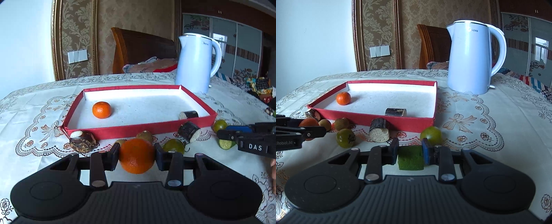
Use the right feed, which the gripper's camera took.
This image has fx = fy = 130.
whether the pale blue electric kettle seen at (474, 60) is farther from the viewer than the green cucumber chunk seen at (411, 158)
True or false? True
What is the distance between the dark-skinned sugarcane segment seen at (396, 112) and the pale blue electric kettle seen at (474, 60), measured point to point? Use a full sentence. The dark-skinned sugarcane segment seen at (396, 112) and the pale blue electric kettle seen at (474, 60) sit about 28.2cm from each other.
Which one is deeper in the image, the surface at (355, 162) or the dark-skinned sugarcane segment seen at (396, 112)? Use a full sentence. Of the dark-skinned sugarcane segment seen at (396, 112) and the surface at (355, 162), the more remote from the camera is the dark-skinned sugarcane segment seen at (396, 112).
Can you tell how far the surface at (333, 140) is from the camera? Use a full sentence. The range from the camera to the surface at (333, 140) is 20.7cm.
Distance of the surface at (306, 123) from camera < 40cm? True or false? True
